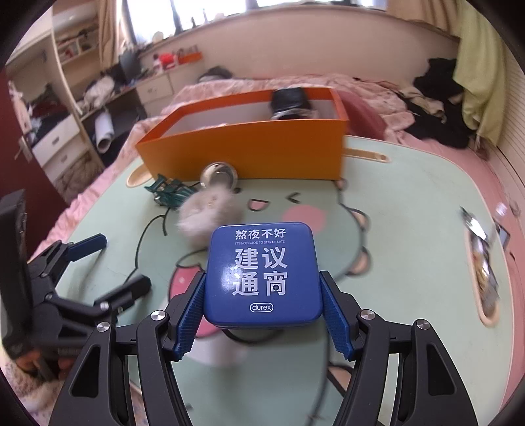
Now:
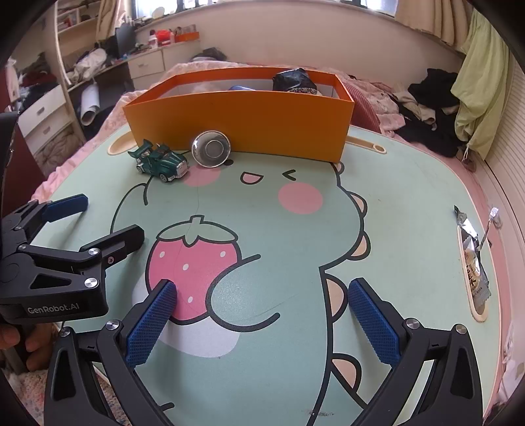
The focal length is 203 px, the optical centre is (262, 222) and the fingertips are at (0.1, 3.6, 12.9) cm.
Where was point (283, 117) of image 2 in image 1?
[281, 143]
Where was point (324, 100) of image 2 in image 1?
[317, 123]
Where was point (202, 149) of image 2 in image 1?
[211, 180]
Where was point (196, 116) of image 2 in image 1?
[203, 150]
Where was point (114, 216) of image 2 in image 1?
[137, 246]
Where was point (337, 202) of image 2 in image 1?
[338, 221]
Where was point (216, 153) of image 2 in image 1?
[224, 183]
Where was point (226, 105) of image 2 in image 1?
[229, 137]
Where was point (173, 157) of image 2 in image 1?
[185, 190]
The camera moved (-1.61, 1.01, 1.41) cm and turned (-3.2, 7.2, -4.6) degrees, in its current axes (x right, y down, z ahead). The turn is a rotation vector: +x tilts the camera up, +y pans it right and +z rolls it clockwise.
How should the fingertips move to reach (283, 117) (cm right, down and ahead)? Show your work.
Same point in image 1: (281, 143)
Lens distortion: significant, but it mostly cancels in the depth
Without the rotation = (281, 143) rotated by (3.2, -7.2, 4.6) degrees = (262, 131)
Parallax in x = 262 − 283 = -21 px
Pixels from centre = 262 − 262 = 0 px
Depth = (focal length × move right − pixels from centre × move ahead) ÷ parallax = (203 × (-1.61) − 0 × 1.41) ÷ (-21) = (-326.83 − 0) ÷ (-21) = -326.83 ÷ (-21) = 15.6 cm
Right of the camera ≈ 1.7 cm
Down from the camera ≈ -9.0 cm
From the fingertips = (right, down, depth) − fingertips = (1.7, -9.0, 15.6) − (0.1, 3.6, 12.9) = (1.6, -12.6, 2.7) cm
Is that point where the fingertips would close? no
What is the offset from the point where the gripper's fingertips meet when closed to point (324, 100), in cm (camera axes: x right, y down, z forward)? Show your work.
Same point in image 1: (317, 123)
Lens distortion: too large to triangulate
Depth by eye ≈ 13.5 cm
Right of the camera ≈ 4.9 cm
Down from the camera ≈ -9.7 cm
From the fingertips = (right, down, depth) − fingertips = (4.9, -9.7, 13.5) − (0.1, 3.6, 12.9) = (4.8, -13.3, 0.6) cm
Is that point where the fingertips would close? no
